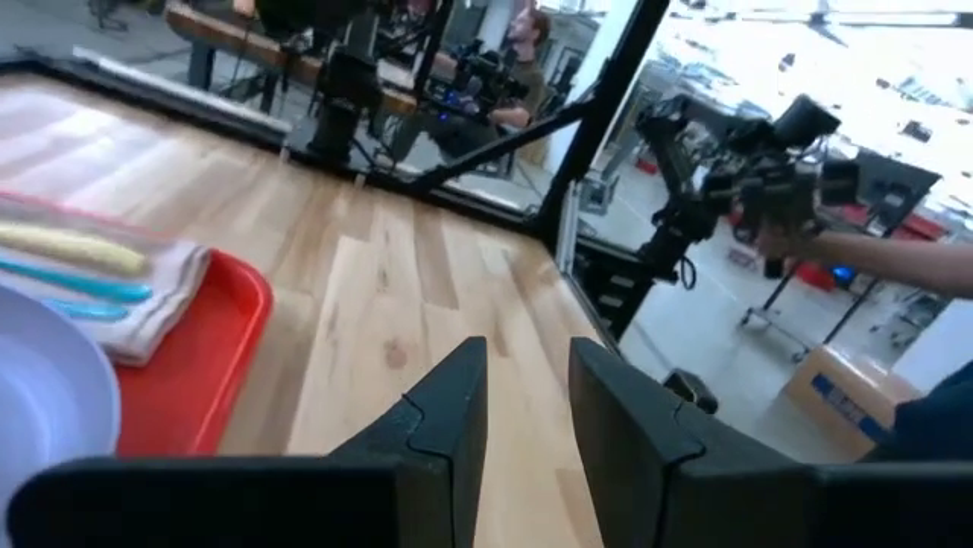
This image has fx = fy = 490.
The distance from the fingertips to the teal-handled spoon at column 119, row 291 is 33.9 cm.
Relative to the gripper, the plate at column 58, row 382 is on the left.
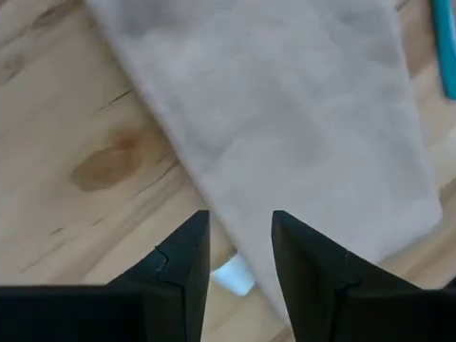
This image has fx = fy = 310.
The distance from the fingertips to the beige napkin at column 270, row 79 is 7.4 cm.
